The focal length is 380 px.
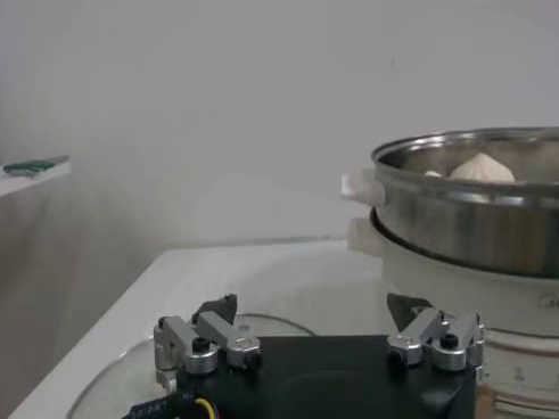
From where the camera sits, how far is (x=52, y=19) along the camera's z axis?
0.683 metres

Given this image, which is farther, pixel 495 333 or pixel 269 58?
pixel 269 58

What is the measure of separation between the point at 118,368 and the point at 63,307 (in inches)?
21.19

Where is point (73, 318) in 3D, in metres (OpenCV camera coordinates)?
(-0.485, 0.256, 0.893)

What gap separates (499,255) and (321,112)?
18.08 inches

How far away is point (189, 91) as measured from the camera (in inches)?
27.37

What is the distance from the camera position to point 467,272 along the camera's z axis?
29.9 centimetres

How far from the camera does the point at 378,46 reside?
0.629 meters

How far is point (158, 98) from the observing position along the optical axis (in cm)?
70.6

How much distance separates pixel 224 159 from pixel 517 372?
1.882 ft

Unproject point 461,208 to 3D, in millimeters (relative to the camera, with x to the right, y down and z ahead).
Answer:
(143, 0, 287)

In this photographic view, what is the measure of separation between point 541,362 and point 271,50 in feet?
1.923

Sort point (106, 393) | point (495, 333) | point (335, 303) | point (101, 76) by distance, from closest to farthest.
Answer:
point (495, 333) → point (106, 393) → point (335, 303) → point (101, 76)

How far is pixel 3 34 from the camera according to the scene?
70.3cm

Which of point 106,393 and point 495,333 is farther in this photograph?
point 106,393

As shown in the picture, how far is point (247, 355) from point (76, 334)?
3.005 feet

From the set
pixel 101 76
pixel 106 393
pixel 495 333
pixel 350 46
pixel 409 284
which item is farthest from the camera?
pixel 101 76

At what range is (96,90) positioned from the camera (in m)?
0.714

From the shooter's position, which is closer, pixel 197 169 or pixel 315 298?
pixel 315 298

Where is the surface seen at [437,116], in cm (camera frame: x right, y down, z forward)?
(28.3, -16.5, 65.6)

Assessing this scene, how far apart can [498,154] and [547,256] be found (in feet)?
0.830

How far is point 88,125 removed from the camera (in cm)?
73.9

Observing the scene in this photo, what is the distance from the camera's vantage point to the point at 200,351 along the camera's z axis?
6.33 inches
